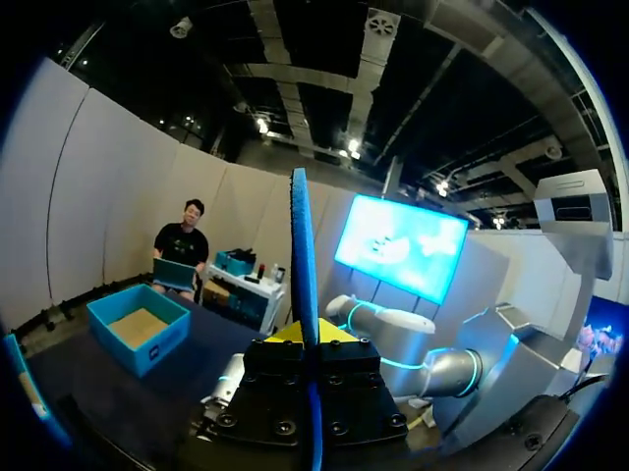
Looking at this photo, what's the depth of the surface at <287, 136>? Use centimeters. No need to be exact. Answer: 557 centimeters
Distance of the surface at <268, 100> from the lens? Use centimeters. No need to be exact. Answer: 434 centimeters
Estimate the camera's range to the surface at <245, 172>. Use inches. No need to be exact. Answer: 102 inches
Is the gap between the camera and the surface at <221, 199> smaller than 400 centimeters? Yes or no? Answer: yes
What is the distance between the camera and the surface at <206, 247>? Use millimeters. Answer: 2036 millimeters
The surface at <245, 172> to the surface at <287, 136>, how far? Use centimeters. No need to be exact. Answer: 367 centimeters
